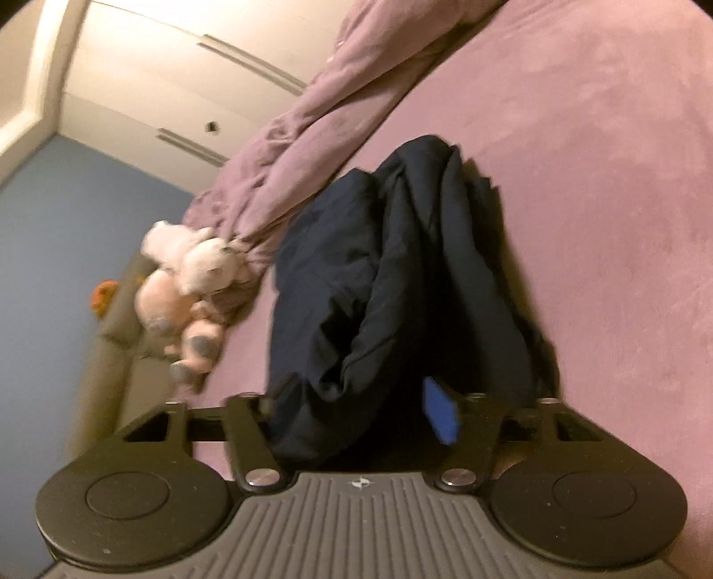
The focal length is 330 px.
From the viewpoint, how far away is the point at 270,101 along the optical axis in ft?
6.36

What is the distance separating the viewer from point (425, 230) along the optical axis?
0.751ft

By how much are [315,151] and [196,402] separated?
3.389ft

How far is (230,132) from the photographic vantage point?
6.839 feet

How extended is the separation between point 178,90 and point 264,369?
222.4cm

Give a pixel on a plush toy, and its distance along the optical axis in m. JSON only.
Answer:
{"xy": [192, 285], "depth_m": 0.885}

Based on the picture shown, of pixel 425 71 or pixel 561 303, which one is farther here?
pixel 425 71

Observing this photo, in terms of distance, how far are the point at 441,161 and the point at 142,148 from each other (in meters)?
2.74

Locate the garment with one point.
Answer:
[401, 285]

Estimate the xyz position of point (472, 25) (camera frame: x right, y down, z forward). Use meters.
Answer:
(0.212, -0.523, 0.440)

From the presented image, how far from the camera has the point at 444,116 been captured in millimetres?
422

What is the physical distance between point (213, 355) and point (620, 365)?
116.1cm

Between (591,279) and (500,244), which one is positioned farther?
(500,244)

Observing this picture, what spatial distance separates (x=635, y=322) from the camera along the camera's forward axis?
14.5cm

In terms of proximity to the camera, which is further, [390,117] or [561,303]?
[390,117]

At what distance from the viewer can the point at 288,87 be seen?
186.5 centimetres

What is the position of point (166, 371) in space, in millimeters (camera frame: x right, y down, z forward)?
(-999, 363, 1479)

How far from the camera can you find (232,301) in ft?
3.35

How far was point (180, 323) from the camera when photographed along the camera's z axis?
1.12m
